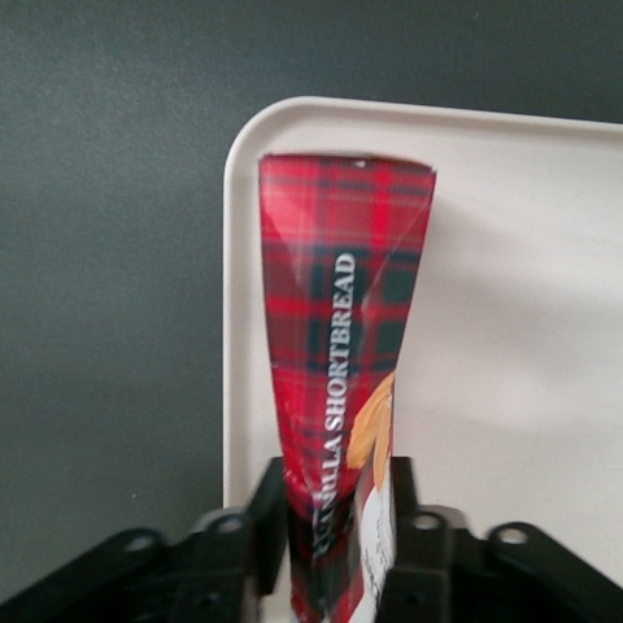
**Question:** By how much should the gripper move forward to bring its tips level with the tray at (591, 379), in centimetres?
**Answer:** 8.1 centimetres

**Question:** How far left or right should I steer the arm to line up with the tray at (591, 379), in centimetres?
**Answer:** 11.8 centimetres to the right

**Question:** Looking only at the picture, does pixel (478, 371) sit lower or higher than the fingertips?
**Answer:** higher

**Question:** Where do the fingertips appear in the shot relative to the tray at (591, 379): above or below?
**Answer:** below

